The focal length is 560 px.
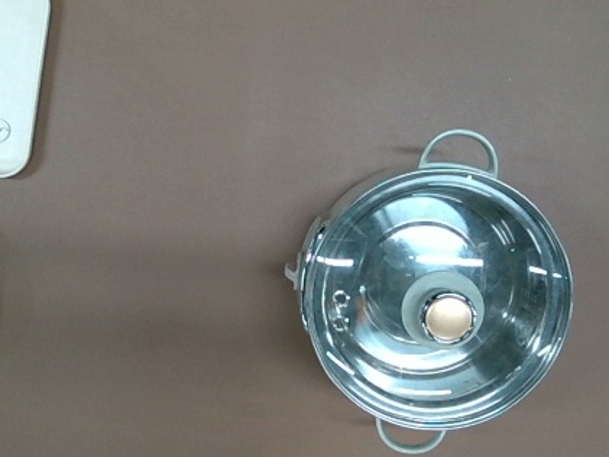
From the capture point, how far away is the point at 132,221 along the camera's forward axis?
63.7cm

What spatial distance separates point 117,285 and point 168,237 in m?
0.082

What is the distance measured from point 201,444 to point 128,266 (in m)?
0.227

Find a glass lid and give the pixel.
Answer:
[437,297]

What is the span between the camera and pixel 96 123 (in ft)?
2.065

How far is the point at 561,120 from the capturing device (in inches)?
23.43

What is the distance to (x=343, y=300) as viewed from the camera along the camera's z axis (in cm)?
55.2

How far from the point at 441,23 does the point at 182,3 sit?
27.3 centimetres

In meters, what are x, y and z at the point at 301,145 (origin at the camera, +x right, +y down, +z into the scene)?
(-0.002, -0.089, 0.617)

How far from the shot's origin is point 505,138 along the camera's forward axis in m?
0.601

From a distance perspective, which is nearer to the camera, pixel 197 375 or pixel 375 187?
pixel 375 187

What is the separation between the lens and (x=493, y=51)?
59.4 centimetres

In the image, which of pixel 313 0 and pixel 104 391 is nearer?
pixel 313 0

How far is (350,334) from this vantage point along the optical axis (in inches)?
21.76

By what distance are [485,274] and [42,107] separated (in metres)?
0.505

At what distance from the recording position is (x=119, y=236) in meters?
0.640

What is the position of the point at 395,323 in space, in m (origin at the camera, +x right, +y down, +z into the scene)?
(0.092, 0.096, 0.554)

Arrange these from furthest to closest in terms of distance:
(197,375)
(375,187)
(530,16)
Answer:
(197,375), (530,16), (375,187)
